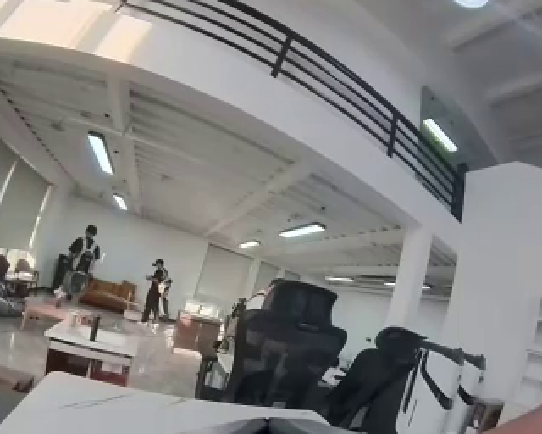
Question: What distance is the spot at [410, 168] from the camera at?
[a] 38 ft
[b] 11 ft
[c] 20 ft
[d] 6 ft
Answer: [b]

Question: Let me know whether the spot at [149, 175] is farther from the camera than 6.2 ft.
[a] Yes
[b] No
Answer: [a]

Question: is the spot at [102, 277] nearer to camera compared to the spot at [470, 251]
[a] Yes
[b] No
Answer: [b]

Question: how far away is the spot at [154, 119] from the camera in this shot
[a] 9 ft
[b] 15 ft
[c] 40 ft
[d] 25 ft
Answer: [a]

Question: Estimate the distance that separates the spot at [470, 251] and the spot at [156, 126].
[a] 14 ft
[b] 62 ft
[c] 7 ft
[d] 29 ft
Answer: [a]

